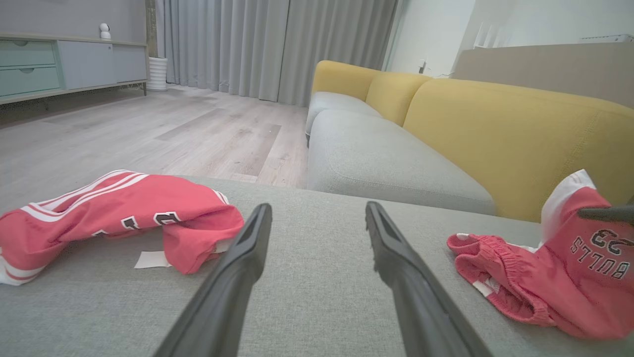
[request] What depth would a depth sensor at the camera report for the surface at 249,239? Measure in centimeters. No need to be exact. Write numbers in words.
[reply] Eight centimetres.
[request] What is the distance between the garment located at 569,277 and the surface at 242,98, measured point to point? Measure in centimeters. No need to be exact. Write numbers in words.
[reply] Three hundred sixty-two centimetres.
[request] I'd like to know the distance between the surface at 151,265 and the surface at 249,239. Measure in centimeters. No need to be exact. Write numbers in words.
[reply] Twenty-four centimetres.
